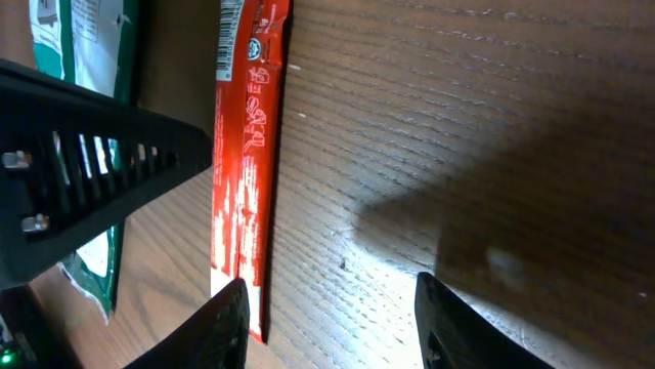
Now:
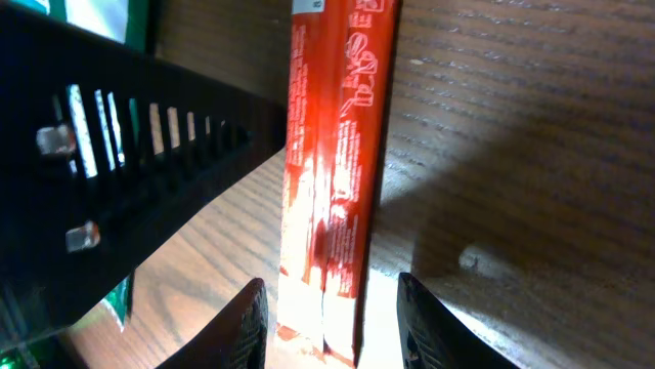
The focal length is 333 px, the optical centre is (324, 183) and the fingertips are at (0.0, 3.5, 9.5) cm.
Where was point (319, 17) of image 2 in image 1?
[229, 84]
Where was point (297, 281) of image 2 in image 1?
[220, 272]
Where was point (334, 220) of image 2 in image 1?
[242, 226]
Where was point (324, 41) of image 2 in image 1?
[233, 100]
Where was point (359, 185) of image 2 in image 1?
[258, 201]
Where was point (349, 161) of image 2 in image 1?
[250, 184]
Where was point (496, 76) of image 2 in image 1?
[347, 128]
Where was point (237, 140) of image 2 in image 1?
[167, 162]
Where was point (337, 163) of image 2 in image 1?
[242, 185]
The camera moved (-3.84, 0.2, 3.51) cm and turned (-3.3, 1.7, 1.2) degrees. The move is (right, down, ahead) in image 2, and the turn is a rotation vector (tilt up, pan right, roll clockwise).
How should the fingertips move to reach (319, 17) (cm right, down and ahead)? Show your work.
In image 1: (229, 84)
Lens distortion: small
With the camera's turn undone = (229, 84) rotated by (3.3, -1.7, -1.2) degrees = (214, 64)
Shift in x = 214 - 319 = -105 px
Pixels from centre = 214 - 324 = -110 px
Depth = (focal length · move right - pixels from centre · move ahead) / shift = (333 · (-3.84) - (-110) · 3.51) / (-105) = (-1278.72 - (-386.1)) / (-105) = -892.62 / (-105) = 8.5 cm
Right of the camera = (x - centre x) · depth / focal length = (319 - 324) · 8.5 / 333 = -0.1 cm
Down from the camera = (y - centre y) · depth / focal length = (17 - 183) · 8.5 / 333 = -4.2 cm
From the fingertips = (right, down, depth) - fingertips = (-0.1, -4.2, 8.5) - (0.0, 3.5, 9.5) = (-0.1, -7.7, -1.0) cm
Between the fingers? no
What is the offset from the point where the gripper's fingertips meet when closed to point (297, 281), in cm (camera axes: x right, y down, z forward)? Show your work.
In image 1: (220, 272)
Lens distortion: small
With the camera's turn undone = (220, 272) rotated by (3.3, -1.7, -1.2) degrees = (212, 255)
Shift in x = 212 - 297 = -85 px
Pixels from centre = 212 - 324 = -112 px
Depth = (focal length · move right - pixels from centre · move ahead) / shift = (333 · (-3.84) - (-112) · 3.51) / (-85) = (-1278.72 - (-393.12)) / (-85) = -885.6 / (-85) = 10.4 cm
Right of the camera = (x - centre x) · depth / focal length = (297 - 324) · 10.4 / 333 = -0.8 cm
Down from the camera = (y - centre y) · depth / focal length = (281 - 183) · 10.4 / 333 = 3.1 cm
From the fingertips = (right, down, depth) - fingertips = (-0.8, 3.1, 10.4) - (0.0, 3.5, 9.5) = (-0.8, -0.4, 0.9) cm
Between the fingers? maybe
